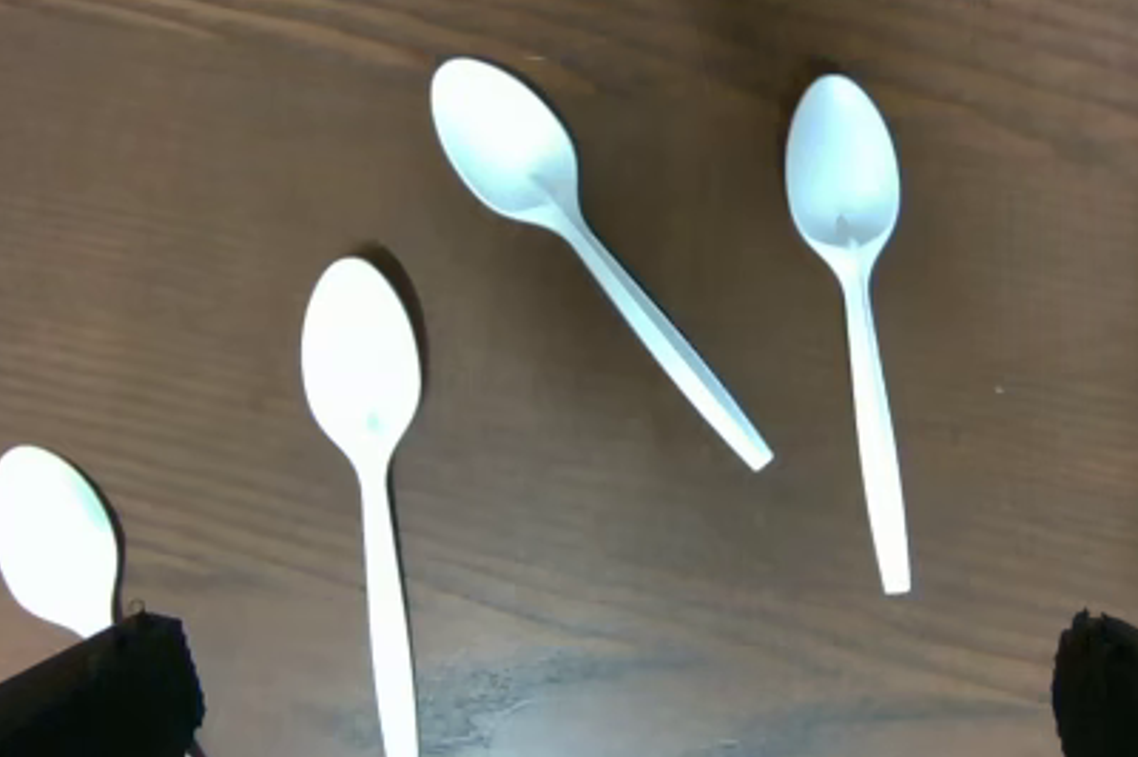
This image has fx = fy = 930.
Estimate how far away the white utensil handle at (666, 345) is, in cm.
30.7
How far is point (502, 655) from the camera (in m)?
0.294
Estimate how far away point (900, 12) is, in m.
0.327
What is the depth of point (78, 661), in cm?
7.9
